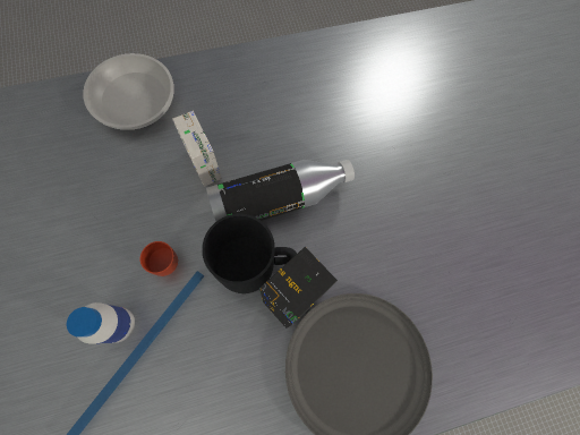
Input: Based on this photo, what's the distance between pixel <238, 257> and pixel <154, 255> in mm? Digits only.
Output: 113
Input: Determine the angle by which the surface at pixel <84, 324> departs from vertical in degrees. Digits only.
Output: 90
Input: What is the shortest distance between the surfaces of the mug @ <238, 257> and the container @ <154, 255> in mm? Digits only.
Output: 49
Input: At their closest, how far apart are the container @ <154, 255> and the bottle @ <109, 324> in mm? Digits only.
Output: 53
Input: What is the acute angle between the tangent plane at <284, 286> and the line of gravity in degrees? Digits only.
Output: 90
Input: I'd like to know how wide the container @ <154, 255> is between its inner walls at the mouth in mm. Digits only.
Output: 39
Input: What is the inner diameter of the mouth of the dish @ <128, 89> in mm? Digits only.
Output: 123
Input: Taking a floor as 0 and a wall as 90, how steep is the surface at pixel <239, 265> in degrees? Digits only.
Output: 0
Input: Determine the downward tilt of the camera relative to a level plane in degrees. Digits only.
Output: 72
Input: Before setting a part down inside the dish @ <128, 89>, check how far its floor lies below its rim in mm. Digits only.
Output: 22
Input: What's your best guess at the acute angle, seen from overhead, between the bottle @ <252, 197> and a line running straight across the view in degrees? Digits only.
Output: 19
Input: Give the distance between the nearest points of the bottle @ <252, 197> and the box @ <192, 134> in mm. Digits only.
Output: 20
